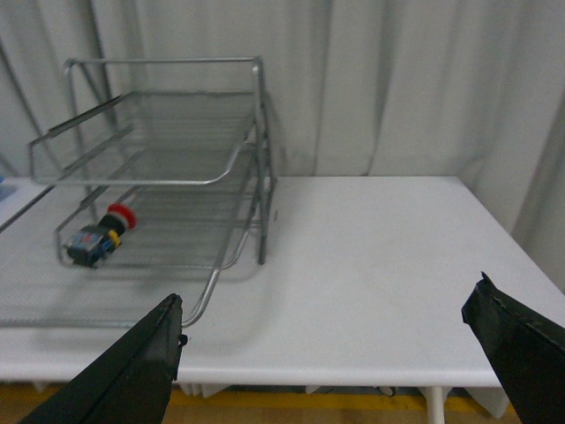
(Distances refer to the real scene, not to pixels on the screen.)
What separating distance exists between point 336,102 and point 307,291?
1.202 feet

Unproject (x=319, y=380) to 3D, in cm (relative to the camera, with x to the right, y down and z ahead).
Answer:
(3.7, 16.9, 36.0)

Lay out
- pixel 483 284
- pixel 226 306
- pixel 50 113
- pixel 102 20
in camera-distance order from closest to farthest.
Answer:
pixel 483 284
pixel 226 306
pixel 102 20
pixel 50 113

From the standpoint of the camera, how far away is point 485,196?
0.701 metres

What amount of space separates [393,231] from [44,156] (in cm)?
50.9

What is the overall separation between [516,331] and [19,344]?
500mm

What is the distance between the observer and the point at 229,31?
59.0 cm

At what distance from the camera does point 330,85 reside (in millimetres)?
632

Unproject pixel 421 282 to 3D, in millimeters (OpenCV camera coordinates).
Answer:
(189, 90, 478)

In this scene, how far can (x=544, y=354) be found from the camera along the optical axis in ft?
0.234

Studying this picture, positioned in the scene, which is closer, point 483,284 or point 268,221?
point 483,284

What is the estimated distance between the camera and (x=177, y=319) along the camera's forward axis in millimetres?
95

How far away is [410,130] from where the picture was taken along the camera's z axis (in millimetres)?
672

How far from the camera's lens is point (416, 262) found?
1.681 feet

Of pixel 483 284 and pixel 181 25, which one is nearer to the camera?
pixel 483 284

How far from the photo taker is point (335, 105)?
654mm

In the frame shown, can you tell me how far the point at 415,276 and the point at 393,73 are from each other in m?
0.355
